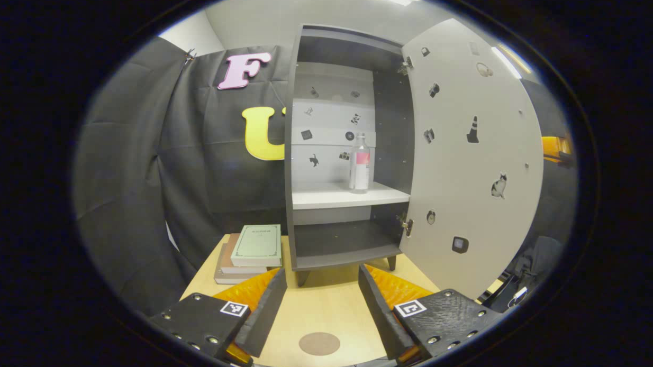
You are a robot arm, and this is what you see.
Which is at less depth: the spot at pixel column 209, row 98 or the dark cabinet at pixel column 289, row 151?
the dark cabinet at pixel column 289, row 151

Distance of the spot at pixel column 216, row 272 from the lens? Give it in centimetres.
around 43.8 centimetres

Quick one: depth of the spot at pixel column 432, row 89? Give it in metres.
around 0.325 metres

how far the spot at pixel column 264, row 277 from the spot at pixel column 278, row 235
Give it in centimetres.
around 55.7 centimetres

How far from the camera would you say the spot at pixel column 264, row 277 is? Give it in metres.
around 0.117 metres

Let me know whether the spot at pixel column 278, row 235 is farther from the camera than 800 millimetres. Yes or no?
no

